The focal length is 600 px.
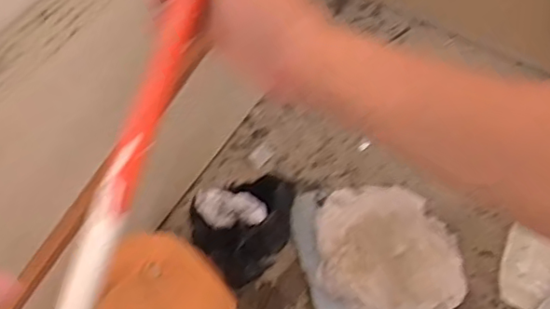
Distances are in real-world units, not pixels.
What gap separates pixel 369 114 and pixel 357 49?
36 mm

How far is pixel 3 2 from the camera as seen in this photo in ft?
1.800

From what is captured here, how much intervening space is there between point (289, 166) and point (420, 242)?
190 millimetres

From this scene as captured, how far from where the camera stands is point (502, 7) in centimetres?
96.5

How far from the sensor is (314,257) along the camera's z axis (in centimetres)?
71.4

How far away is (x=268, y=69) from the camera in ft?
1.129

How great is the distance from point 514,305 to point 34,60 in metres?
0.575

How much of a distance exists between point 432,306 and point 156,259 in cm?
32.0

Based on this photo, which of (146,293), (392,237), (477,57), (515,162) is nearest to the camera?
(515,162)

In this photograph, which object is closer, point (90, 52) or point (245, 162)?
point (90, 52)

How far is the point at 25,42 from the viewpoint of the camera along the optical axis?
21.89 inches

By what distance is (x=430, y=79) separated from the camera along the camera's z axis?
309 mm

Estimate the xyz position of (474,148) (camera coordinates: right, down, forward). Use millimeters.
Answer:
(99, -3, 311)

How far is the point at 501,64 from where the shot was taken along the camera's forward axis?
36.72 inches

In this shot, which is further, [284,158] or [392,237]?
[284,158]

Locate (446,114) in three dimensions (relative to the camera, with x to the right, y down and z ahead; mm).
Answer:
(86, -20, 310)

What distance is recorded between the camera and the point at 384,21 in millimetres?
953

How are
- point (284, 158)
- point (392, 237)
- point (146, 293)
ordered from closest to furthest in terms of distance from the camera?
point (146, 293)
point (392, 237)
point (284, 158)

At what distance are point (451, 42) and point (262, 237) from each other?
48.8cm

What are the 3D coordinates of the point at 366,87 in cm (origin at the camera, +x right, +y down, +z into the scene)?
(4.8, -3.6, 32.5)

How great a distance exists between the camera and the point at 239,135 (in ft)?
2.686

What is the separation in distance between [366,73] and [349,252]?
403mm

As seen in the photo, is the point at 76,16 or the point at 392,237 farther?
the point at 392,237
